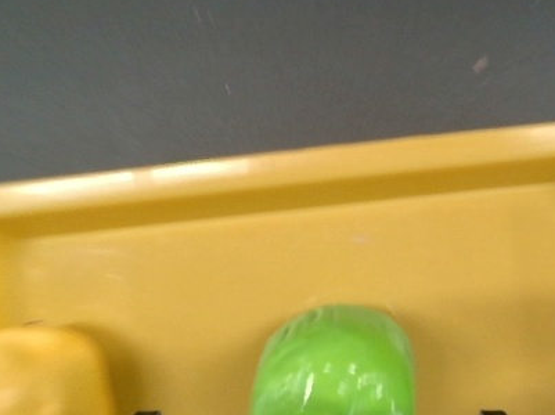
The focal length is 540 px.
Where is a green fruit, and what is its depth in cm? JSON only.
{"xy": [334, 392], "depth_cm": 16.5}
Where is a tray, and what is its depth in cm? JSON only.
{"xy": [522, 249], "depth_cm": 25.1}
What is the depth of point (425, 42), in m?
0.25
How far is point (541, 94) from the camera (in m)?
0.25
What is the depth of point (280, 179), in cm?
22.9
